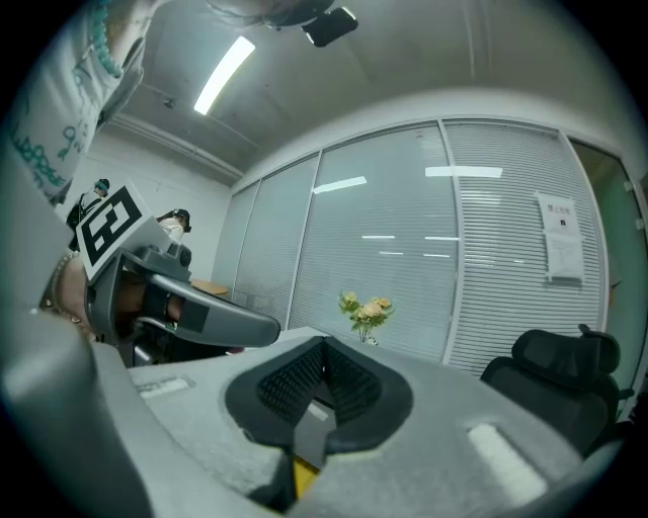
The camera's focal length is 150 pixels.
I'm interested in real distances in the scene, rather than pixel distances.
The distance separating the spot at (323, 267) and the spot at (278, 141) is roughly 237.8 cm.
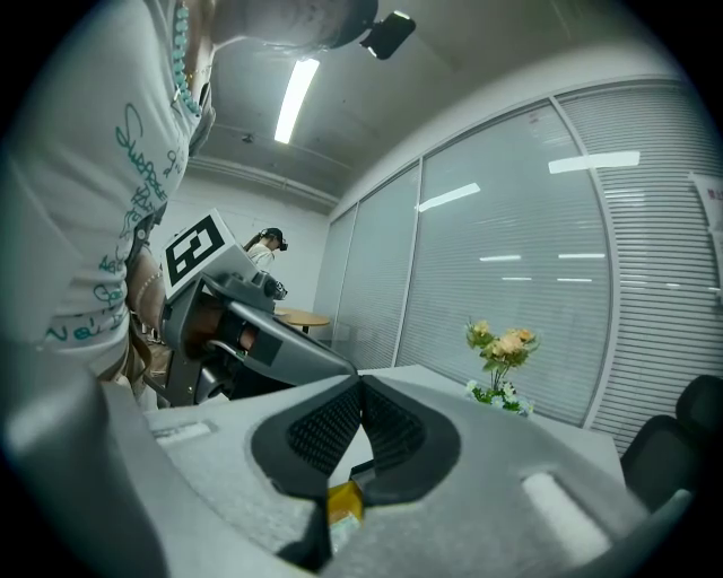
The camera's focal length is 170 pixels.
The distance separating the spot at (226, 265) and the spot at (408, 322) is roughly 114.8 cm.
